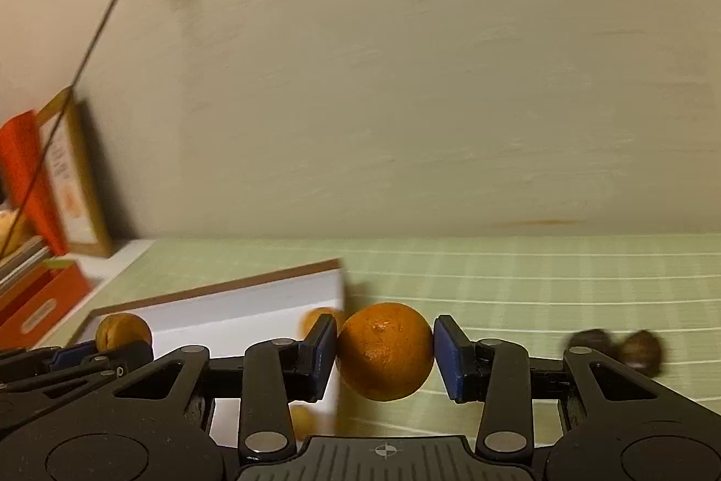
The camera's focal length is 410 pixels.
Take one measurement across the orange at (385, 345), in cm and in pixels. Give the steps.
True size ~ 3.4 cm
Edges: (385, 302), (385, 400)
Size in pixels = 400 - 302 = 98 px
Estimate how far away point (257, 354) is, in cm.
8.8
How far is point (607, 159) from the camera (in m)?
0.371
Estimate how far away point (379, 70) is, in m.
0.413
